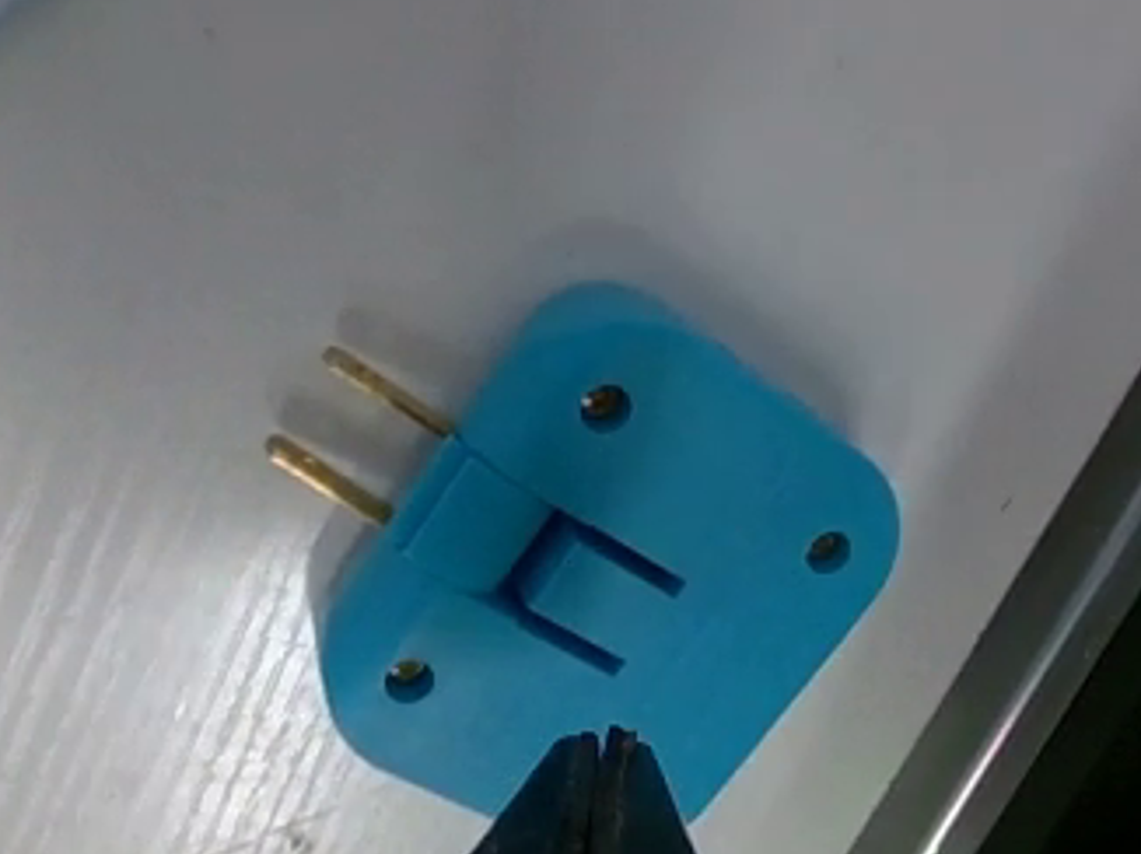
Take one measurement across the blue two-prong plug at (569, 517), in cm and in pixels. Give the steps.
Physical size ≈ 6.4 cm
Edge pixels: (387, 769), (702, 336)
Size in pixels = √((702 − 387)² + (769 − 336)²) = 535 px
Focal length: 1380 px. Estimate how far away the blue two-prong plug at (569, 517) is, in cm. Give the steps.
Depth = focal length × physical size ÷ size in pixels = 1380 × 6.4 ÷ 535 = 16.5 cm
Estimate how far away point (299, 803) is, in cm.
18.5
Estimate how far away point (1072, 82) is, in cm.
16.9
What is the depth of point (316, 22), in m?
0.142
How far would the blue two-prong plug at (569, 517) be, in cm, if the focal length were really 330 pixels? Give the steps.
Depth = focal length × physical size ÷ size in pixels = 330 × 6.4 ÷ 535 = 3.9 cm
